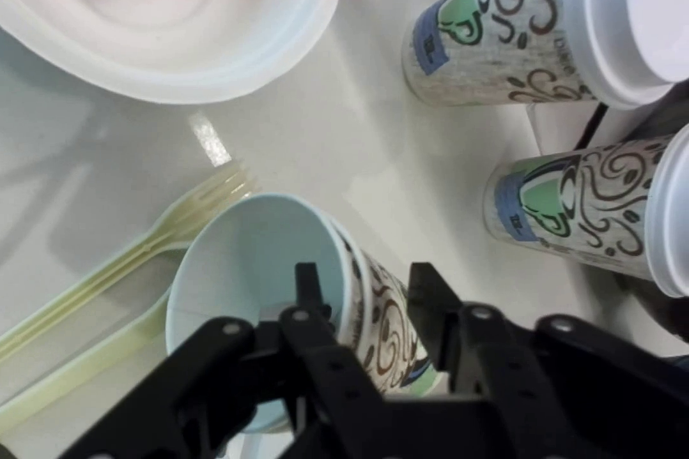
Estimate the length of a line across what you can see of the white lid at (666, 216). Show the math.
Real size: about 7.6 cm
Edges: (666, 149), (666, 293)
Size in pixels = 293 - 149 = 144 px
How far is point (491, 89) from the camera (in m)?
0.247
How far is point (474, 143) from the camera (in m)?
0.323
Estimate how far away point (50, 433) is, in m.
0.212
